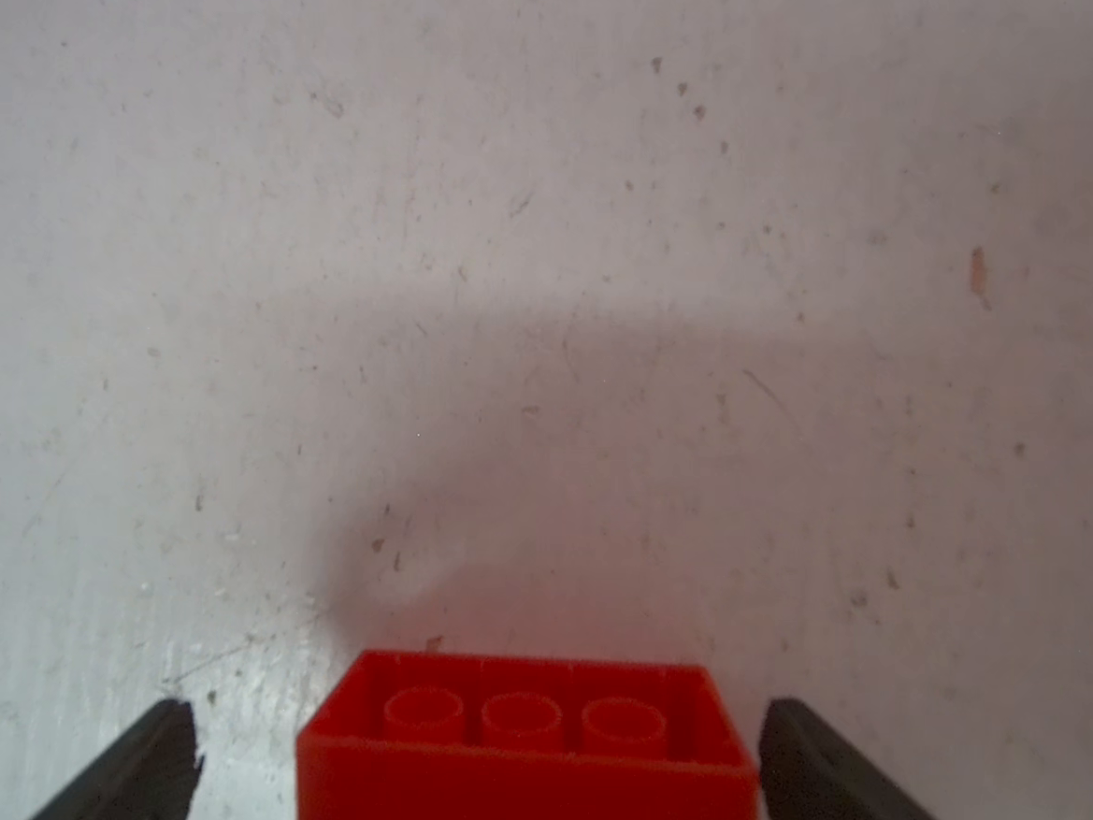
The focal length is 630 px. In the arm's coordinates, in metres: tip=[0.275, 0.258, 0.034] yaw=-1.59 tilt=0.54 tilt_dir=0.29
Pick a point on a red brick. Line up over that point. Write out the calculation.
Red brick: pixel (525, 788)
Spot straight below the gripper: (463, 735)
Error right in the picture: about 0.010 m
Error up in the picture: about -0.003 m
Picture right, in the arm's axes = (cos(yaw), sin(yaw)) = (cos(-1.59), sin(-1.59)) = (-0.019, -1.000)
Picture up, in the arm's axes = (-sin(yaw), cos(yaw)) = (1.000, -0.019)
Move = error right * picture right + error up * picture up = 0.010 * (-0.019, -1.000) + (-0.003) * (1.000, -0.019) = (-0.003, -0.010) m
Target = tip + move = (0.275, 0.258) + (-0.003, -0.010) = (0.272, 0.248) m
Distance to move = sqrt((-0.003)^2 + (-0.010)^2) = 0.010 m
Already lined up (within 0.02 m)? 0.010 < 0.02, so yes
